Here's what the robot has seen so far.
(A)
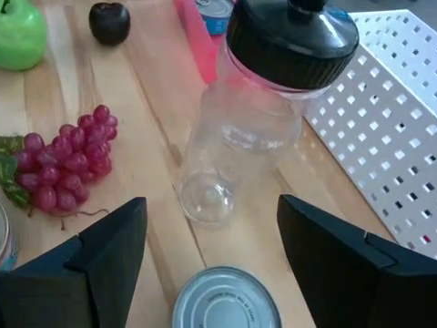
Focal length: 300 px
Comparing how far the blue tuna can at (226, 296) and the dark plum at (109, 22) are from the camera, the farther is the dark plum.
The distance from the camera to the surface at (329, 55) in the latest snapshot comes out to 142 millimetres.
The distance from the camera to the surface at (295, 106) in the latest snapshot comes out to 164 millimetres.
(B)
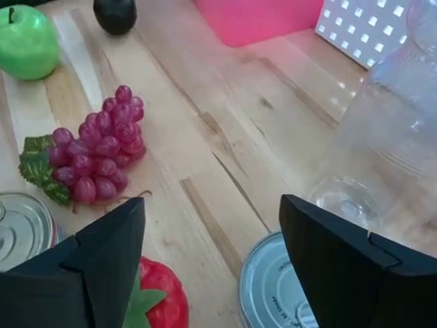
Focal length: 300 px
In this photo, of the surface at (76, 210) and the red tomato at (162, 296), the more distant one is the surface at (76, 210).
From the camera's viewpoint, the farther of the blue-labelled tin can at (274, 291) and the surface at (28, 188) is the surface at (28, 188).
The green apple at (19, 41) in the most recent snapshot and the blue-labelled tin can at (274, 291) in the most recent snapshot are 349 millimetres apart.
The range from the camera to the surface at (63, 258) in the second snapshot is 60 millimetres.
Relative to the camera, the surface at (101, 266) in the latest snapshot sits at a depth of 64 millimetres.
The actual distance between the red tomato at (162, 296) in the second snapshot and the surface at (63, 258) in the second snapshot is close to 117 millimetres.
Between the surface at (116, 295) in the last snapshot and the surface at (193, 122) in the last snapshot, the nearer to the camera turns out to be the surface at (116, 295) in the last snapshot.
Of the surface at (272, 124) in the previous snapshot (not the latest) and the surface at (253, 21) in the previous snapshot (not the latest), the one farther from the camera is the surface at (272, 124) in the previous snapshot (not the latest).
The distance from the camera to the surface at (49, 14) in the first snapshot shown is 420 millimetres.
